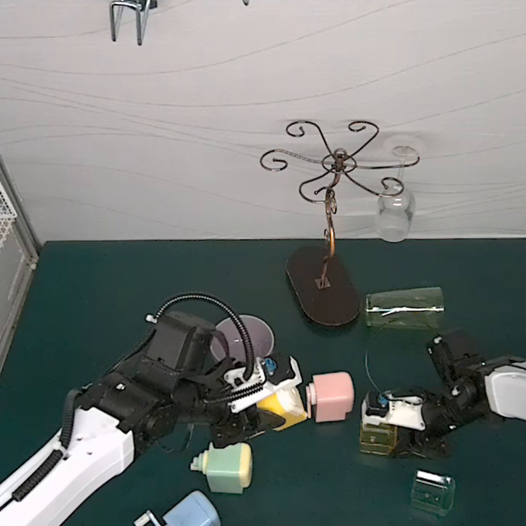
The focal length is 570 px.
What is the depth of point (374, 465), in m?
0.922
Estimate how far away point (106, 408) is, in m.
0.566
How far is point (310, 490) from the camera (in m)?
0.891
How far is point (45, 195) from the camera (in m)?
1.169
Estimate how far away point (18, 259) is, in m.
1.240
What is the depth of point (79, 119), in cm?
105.7
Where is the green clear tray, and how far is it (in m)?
(432, 491), 0.891 m
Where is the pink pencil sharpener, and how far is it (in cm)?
(332, 395), 91.4 cm
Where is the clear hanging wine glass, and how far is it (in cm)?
(392, 208), 99.8 cm
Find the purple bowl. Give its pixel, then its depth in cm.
(226, 334), 101.4 cm
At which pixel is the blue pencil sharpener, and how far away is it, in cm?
(192, 524), 78.2 cm
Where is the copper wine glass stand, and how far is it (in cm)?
(324, 288), 114.8 cm
